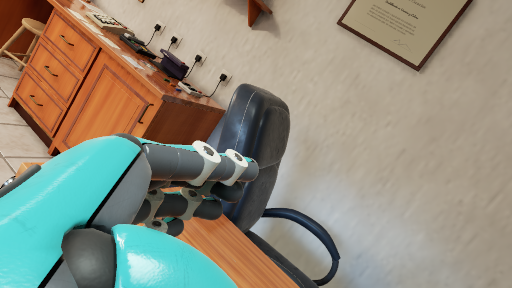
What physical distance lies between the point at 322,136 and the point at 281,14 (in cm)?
78.4

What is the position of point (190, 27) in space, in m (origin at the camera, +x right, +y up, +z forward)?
(-0.445, 0.792, 2.456)

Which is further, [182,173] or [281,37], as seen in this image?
[281,37]

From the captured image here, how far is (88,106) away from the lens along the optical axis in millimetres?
1988

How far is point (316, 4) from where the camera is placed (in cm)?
209.1

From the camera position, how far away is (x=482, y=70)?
1732 mm

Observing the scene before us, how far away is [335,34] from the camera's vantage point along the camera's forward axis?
2.037m

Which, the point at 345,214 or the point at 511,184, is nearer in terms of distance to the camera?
the point at 511,184

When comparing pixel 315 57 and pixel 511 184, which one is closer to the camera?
pixel 511 184

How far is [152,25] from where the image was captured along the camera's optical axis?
8.515 ft

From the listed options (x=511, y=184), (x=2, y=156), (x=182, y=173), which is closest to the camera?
(x=182, y=173)

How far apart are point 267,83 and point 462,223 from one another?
50.25 inches

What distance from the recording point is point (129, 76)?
187.8cm

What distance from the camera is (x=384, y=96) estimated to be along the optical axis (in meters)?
1.913

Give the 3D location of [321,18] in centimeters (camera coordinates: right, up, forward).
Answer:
(37.6, 72.1, 207.5)

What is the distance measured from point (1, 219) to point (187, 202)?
84mm

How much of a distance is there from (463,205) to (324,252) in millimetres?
741

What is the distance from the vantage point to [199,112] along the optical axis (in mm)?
2084

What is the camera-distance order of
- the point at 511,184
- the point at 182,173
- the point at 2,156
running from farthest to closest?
the point at 2,156, the point at 511,184, the point at 182,173

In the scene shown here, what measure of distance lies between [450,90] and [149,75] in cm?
152.9

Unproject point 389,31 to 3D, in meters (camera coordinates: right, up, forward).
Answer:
(0.703, 0.593, 1.903)

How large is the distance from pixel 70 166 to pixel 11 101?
2735 mm

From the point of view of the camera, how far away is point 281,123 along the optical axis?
129.8 cm
